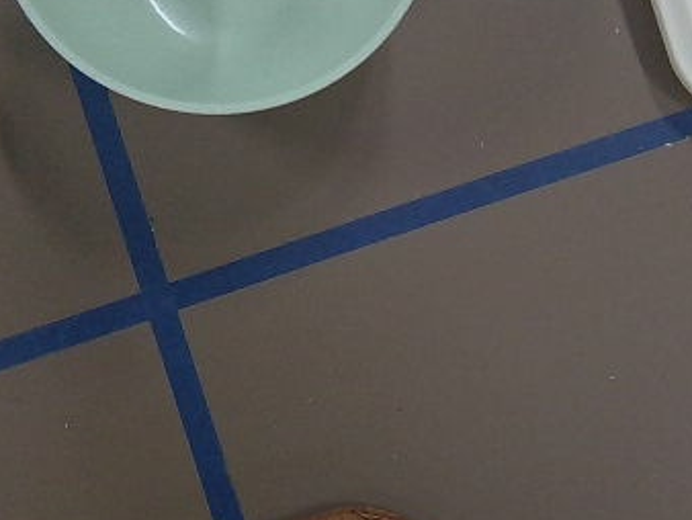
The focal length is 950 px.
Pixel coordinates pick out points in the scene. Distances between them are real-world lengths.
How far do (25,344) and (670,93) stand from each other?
24.4 centimetres

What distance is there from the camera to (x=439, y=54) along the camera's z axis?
13.21 inches

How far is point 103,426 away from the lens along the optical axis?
1.106 feet

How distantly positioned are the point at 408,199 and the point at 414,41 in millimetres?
57

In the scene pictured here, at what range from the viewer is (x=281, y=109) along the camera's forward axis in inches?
13.25

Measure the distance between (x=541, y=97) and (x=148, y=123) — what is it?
14.0 cm

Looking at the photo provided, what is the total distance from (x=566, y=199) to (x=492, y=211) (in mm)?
27

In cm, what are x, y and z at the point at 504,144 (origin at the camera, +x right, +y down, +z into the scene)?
(5.7, -4.1, 33.5)

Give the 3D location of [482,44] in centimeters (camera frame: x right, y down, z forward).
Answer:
(4.9, -7.8, 33.5)

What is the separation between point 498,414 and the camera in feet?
1.10

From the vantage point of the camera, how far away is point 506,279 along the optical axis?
33.5 cm

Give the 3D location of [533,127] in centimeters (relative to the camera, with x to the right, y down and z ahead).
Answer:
(6.7, -4.7, 33.5)

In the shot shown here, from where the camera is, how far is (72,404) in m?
0.34

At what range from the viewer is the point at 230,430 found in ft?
1.10

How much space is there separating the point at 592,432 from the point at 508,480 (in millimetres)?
34

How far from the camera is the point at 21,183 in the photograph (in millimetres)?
338

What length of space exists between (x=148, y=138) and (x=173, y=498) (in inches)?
4.90

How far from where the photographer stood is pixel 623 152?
33.5cm
